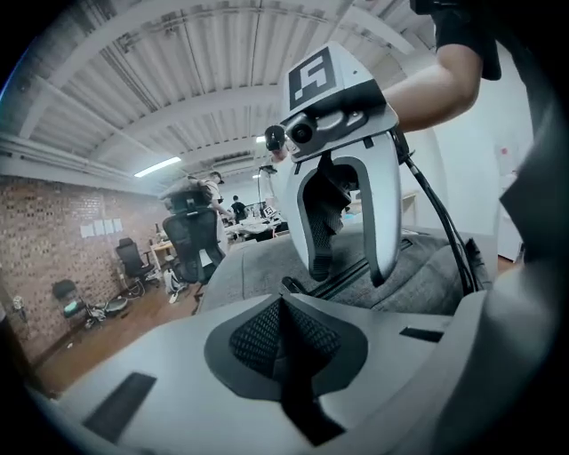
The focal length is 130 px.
Estimate how far from the lens the surface at column 340, row 125 is.

approx. 0.10 metres

Checking: how far is the surface at column 164, row 177 from my camera right now?

approx. 3.41 metres

Is it the case that the surface at column 278, row 107 lies farther from the camera than the surface at column 391, row 211? (yes/no)

yes

Estimate depth: the surface at column 165, row 168.

approx. 2.98 metres

what is distance of the surface at column 334, row 132 to the camera

approx. 0.11 metres

How far is the surface at column 216, row 163 from where the picture was taken?

approx. 3.99 metres

Now find how far the surface at column 391, row 211 is from the surface at column 334, row 132.

approx. 0.09 metres

